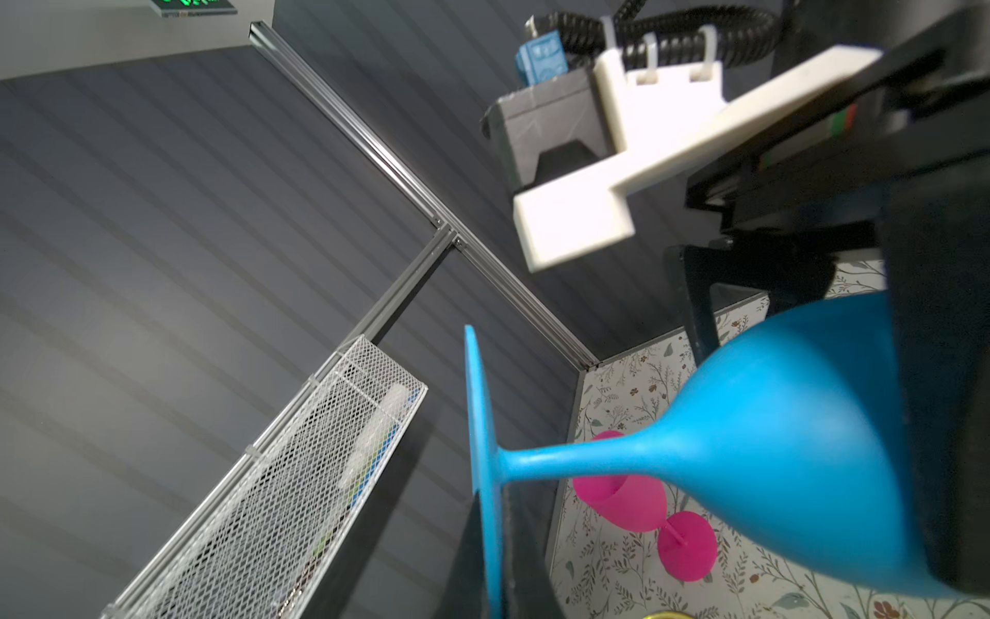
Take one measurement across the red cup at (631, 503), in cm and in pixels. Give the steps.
Real size ≈ 8.9 cm
Endpoints: (586, 503), (666, 503)
Apparent size = 666 - 586 = 80 px
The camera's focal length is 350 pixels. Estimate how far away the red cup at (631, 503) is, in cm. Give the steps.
Distance = focal length * real size / apparent size = 350 * 8.9 / 80 = 38.9 cm
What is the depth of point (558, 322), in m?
0.854
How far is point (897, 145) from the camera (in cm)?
6.8
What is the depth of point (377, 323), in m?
0.567
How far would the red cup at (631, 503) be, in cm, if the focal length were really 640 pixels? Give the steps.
Distance = focal length * real size / apparent size = 640 * 8.9 / 80 = 71.2 cm
